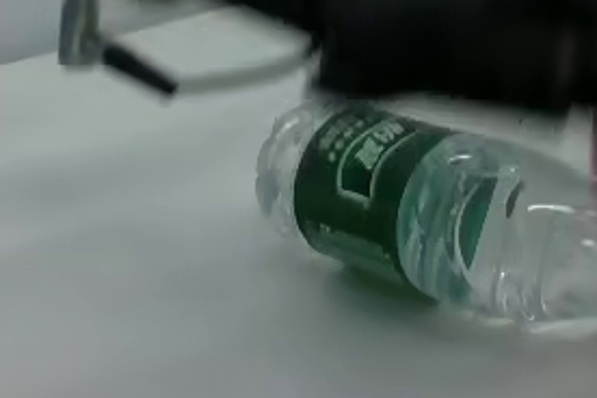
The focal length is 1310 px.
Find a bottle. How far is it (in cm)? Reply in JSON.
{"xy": [472, 219], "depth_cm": 42.1}
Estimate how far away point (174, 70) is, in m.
0.761
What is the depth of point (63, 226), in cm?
58.5
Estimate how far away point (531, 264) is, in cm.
42.1
